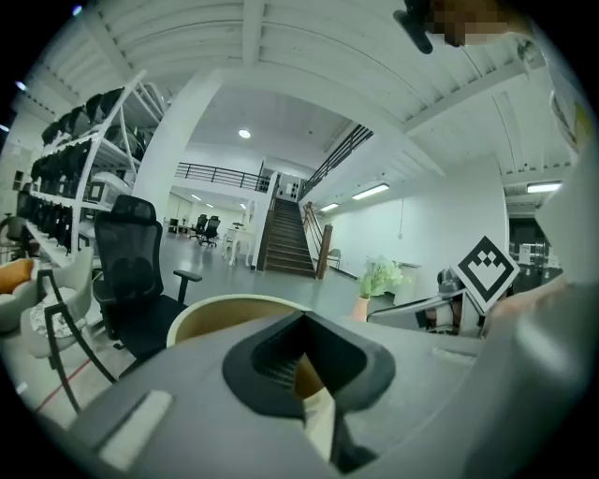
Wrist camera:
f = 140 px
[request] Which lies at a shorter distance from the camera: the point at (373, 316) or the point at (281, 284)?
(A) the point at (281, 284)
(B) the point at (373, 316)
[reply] (B) the point at (373, 316)
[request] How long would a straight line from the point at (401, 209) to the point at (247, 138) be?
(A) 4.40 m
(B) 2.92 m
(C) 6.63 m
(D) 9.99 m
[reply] (C) 6.63 m
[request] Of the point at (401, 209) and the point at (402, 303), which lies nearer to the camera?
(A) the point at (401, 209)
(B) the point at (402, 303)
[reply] (B) the point at (402, 303)
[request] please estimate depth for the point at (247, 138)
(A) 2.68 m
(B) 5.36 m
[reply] (B) 5.36 m
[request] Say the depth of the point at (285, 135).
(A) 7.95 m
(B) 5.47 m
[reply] (B) 5.47 m
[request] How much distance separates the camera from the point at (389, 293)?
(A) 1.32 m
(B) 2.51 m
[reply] (B) 2.51 m
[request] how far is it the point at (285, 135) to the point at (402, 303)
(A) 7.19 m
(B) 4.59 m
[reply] (A) 7.19 m
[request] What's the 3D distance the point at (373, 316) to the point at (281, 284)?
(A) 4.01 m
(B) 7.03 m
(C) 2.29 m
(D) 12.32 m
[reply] (C) 2.29 m
